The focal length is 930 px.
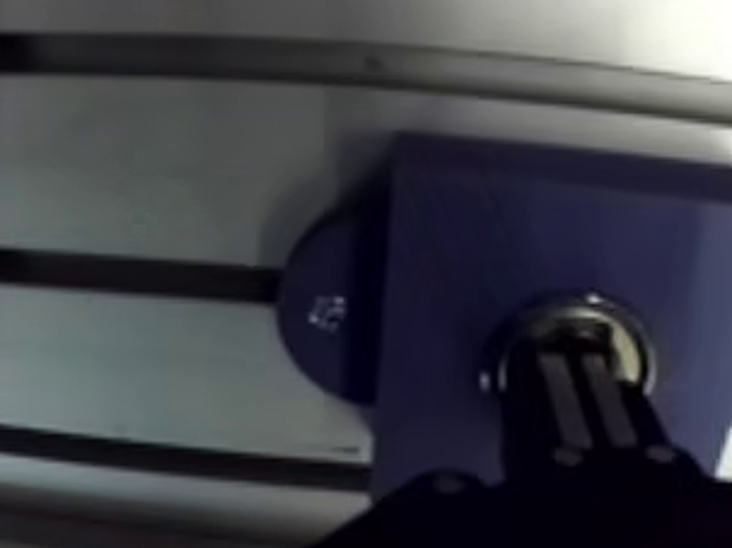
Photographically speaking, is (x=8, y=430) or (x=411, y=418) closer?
(x=411, y=418)

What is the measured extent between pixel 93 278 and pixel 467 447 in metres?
0.09

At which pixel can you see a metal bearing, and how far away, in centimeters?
(530, 331), 17.0 centimeters

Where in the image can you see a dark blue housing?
(595, 228)

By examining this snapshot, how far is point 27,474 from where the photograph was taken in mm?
231

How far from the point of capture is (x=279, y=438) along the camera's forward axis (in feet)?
0.72

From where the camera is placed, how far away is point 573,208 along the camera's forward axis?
0.538ft

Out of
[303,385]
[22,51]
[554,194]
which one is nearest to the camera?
[554,194]

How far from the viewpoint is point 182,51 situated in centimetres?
18.7

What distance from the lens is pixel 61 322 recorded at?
0.21m

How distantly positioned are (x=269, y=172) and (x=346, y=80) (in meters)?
0.03

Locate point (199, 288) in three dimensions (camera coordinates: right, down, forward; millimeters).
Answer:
(-37, 3, 207)

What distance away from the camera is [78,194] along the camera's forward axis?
0.20 metres

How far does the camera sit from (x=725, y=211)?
162 mm

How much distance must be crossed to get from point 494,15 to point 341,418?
9.8 cm

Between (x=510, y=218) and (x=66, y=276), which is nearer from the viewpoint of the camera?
(x=510, y=218)

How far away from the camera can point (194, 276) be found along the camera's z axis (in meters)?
0.21

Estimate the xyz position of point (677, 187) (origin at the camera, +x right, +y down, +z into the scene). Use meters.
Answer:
(0.058, -0.017, 0.167)

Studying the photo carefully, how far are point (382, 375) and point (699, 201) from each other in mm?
69
